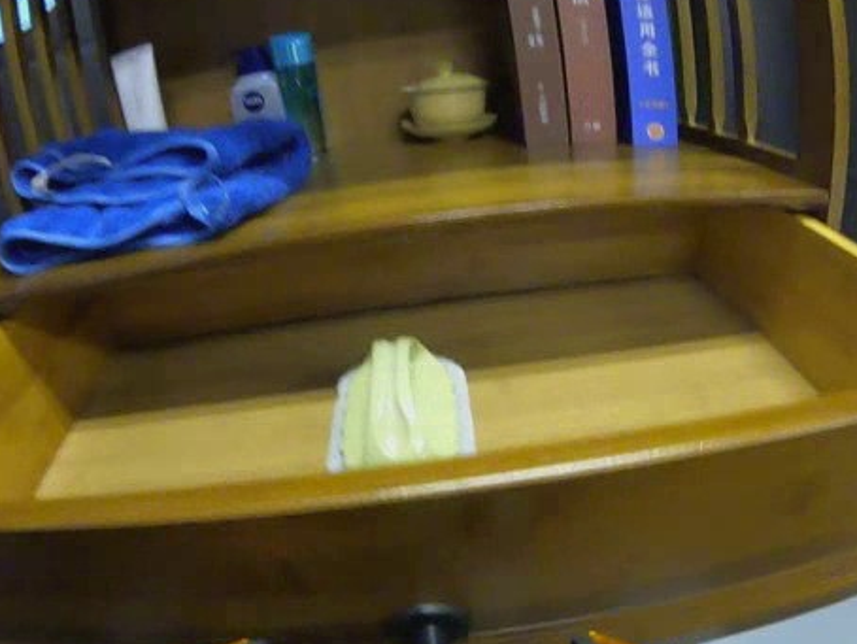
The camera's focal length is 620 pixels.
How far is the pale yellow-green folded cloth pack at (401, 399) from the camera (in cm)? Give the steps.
True span: about 6.9 cm
Edges: (335, 409), (468, 391)
Span in pixels = sqrt((468 - 335)^2 + (409 - 391)^2) = 134 px
Depth = focal length * true span / span in pixels = 620 * 6.9 / 134 = 31.9 cm
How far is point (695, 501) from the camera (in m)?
0.138
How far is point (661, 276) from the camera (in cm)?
46.6
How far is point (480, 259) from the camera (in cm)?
44.4
